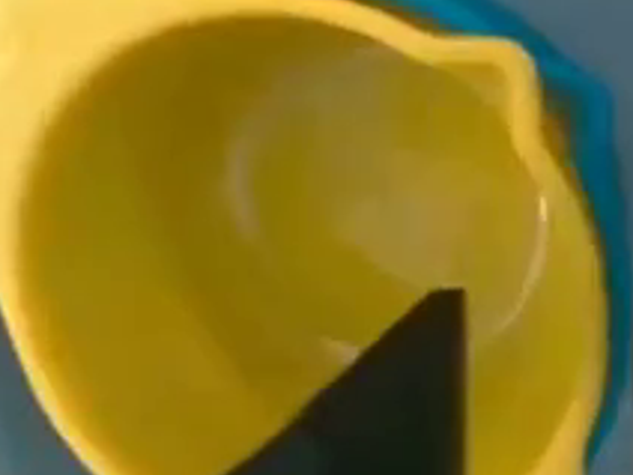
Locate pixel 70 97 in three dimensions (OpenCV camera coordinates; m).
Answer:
(-0.029, -0.017, 0.122)

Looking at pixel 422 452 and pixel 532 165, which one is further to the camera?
pixel 532 165

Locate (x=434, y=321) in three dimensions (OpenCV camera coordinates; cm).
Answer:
(1.2, 0.8, 9.4)

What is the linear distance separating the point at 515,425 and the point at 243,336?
49 mm

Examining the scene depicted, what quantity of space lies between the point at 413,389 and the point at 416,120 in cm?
7.8

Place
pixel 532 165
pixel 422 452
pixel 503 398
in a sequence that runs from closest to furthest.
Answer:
pixel 422 452 < pixel 532 165 < pixel 503 398

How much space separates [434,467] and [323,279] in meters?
0.092

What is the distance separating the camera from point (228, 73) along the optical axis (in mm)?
143

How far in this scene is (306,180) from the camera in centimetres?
15.5

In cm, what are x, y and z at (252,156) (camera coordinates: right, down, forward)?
(-0.9, -1.3, 15.4)

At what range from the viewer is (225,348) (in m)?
0.151

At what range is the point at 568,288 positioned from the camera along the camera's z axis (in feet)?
0.365

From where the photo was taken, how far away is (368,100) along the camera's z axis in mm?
151

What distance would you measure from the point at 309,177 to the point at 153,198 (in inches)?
0.97

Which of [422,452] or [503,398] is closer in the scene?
[422,452]

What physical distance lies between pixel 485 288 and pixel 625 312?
37 millimetres

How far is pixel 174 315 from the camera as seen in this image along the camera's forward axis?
0.147m

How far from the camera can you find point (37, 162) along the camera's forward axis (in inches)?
4.99

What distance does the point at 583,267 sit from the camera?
105 millimetres

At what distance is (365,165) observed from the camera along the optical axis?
0.154m

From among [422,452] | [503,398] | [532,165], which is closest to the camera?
[422,452]
